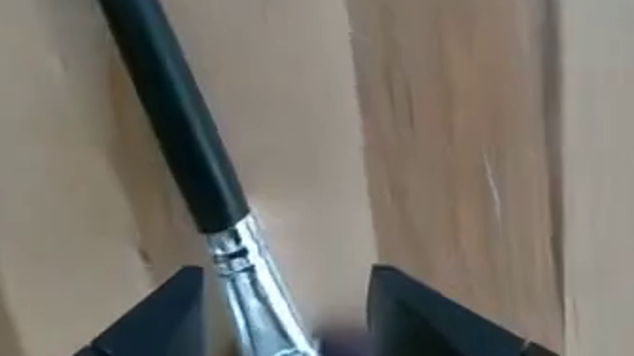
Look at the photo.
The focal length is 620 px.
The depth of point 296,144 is 138 millimetres.
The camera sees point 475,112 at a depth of 142 millimetres.
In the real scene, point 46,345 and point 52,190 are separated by 41 millimetres, point to point.
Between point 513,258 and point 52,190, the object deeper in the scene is point 513,258.
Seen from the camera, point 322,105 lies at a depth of 136 millimetres.
